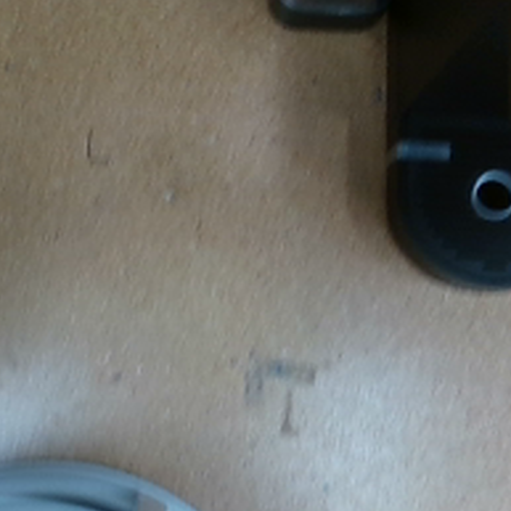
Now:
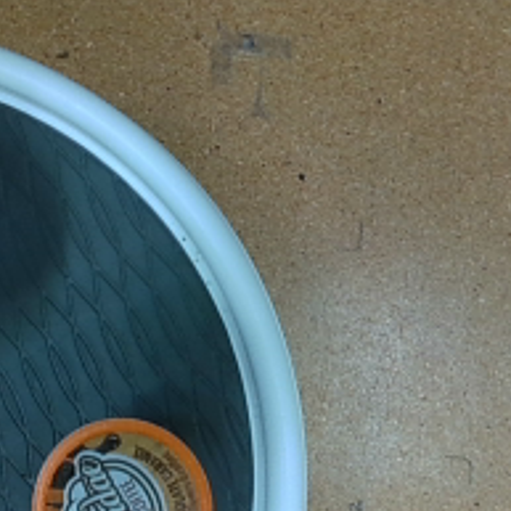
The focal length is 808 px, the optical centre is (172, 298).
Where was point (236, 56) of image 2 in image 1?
[268, 380]
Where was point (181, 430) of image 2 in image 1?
out of view
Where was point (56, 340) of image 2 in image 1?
out of view
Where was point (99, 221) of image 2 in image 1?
out of view
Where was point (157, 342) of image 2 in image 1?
out of view
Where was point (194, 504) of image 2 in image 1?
out of view
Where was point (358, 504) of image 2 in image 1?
out of view
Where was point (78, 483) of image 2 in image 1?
out of view
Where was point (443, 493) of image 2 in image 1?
out of view
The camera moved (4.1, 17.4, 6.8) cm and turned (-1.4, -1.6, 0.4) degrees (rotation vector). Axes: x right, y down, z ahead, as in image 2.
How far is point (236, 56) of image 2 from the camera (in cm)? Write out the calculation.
Match in image 1: (268, 380)
Lens distortion: small
With the camera's turn undone = (268, 380) rotated by (1.4, 1.6, -0.4) degrees = (291, 360)
Parallax in y = 360 - 56 = 304 px
Pixels from centre = 360 - 298 = 62 px
Depth = (focal length * move down - pixels from centre * move ahead) / parallax = (808 * 17.4 - 62 * 6.8) / 304 = (14059.2 - 421.6) / 304 = 13637.6 / 304 = 44.9 cm
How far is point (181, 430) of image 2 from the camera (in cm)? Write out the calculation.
Match in image 1: out of view, so can't triangulate
Depth by eye: about 26.9 cm
